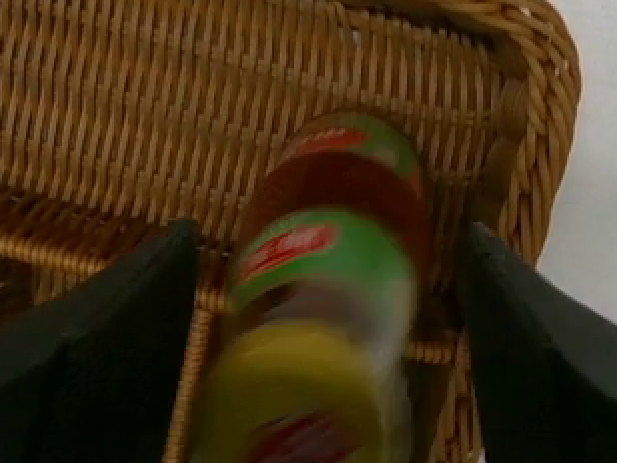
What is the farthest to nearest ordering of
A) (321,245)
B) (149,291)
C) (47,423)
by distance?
(321,245)
(149,291)
(47,423)

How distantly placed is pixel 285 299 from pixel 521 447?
70 mm

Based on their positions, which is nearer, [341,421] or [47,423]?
[47,423]

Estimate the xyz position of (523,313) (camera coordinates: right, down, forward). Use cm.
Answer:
(2.7, 1.0, 9.8)

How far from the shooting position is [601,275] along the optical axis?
0.316m

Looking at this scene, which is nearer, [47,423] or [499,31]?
[47,423]

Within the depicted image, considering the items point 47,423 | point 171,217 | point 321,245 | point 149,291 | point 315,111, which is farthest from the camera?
point 171,217

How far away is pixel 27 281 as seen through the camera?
0.331m

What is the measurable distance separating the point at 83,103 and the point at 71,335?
239mm

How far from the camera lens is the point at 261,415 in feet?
0.430

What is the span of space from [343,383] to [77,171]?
21.5 cm

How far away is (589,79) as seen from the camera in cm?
29.3

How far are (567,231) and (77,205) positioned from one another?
199 mm

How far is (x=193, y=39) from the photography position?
30.0 centimetres

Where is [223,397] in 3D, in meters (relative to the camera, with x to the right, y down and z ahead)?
(-0.013, 0.026, 0.130)

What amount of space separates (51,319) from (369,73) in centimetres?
21.4

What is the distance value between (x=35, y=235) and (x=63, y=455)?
0.679 feet

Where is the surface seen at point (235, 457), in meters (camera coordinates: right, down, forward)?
(-0.012, 0.036, 0.132)

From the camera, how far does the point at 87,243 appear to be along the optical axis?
28.9 centimetres

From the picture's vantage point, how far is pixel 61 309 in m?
0.104

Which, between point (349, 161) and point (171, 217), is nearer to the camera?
point (349, 161)

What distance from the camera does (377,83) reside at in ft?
0.976

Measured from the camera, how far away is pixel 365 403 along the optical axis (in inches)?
5.41
